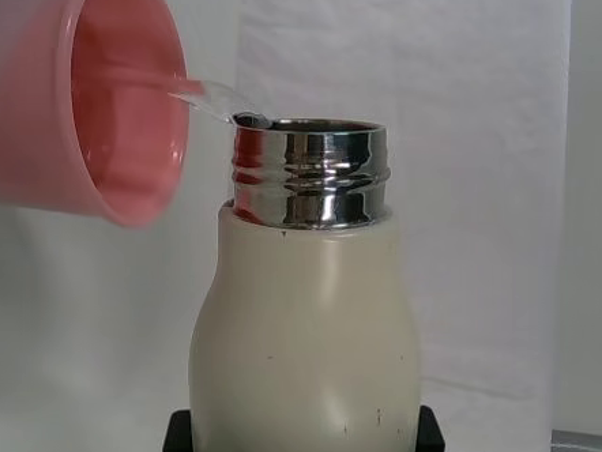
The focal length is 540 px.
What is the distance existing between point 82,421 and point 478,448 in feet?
1.225

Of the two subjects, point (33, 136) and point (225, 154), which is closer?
point (33, 136)

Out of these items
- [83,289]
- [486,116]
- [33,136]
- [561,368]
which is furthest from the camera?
[561,368]

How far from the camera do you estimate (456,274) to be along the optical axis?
50.7 centimetres

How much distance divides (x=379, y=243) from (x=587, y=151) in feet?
2.307

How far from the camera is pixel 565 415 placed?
2.283ft

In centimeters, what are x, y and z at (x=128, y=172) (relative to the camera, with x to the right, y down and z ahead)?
(-5.4, -1.7, 16.7)

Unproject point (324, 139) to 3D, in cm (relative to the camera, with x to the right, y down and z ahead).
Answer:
(0.5, -2.0, 12.3)

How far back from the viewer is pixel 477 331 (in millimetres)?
499

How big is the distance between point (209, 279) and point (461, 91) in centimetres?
29.8

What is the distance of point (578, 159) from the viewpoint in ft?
2.387

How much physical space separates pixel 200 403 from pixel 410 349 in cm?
5.8

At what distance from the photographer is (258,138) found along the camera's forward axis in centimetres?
12.7

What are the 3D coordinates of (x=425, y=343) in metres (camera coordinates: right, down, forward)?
(0.117, 0.111, 0.505)

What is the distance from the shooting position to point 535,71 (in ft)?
1.688

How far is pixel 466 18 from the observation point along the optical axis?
1.733 ft

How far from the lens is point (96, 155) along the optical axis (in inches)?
6.80

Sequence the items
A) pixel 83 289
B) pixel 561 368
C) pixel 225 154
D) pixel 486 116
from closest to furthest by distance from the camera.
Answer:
pixel 83 289, pixel 225 154, pixel 486 116, pixel 561 368

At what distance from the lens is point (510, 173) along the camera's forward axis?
1.671ft

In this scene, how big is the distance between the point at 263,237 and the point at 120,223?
0.041m

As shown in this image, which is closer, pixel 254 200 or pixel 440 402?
pixel 254 200

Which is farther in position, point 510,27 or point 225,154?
point 510,27

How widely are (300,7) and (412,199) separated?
228mm
